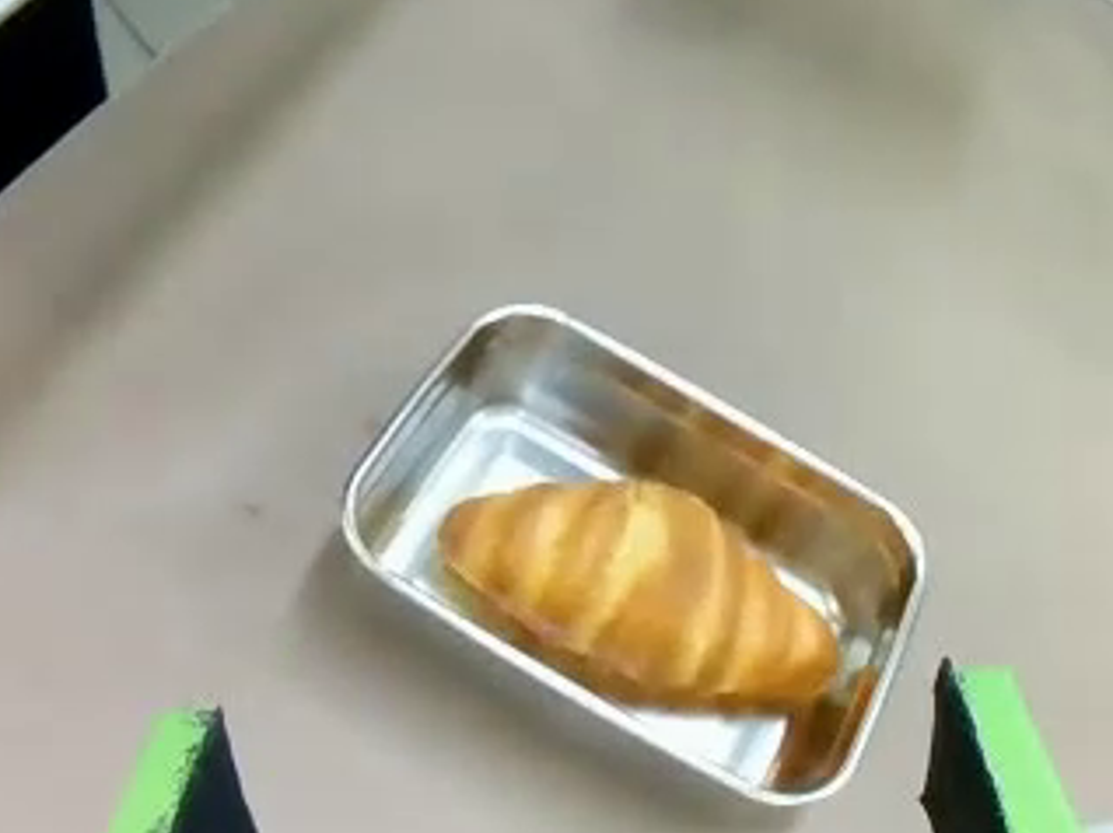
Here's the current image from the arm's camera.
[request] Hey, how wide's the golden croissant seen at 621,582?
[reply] 7.3 cm
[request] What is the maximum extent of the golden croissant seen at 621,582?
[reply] 13.6 cm
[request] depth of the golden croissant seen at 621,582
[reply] 41.8 cm
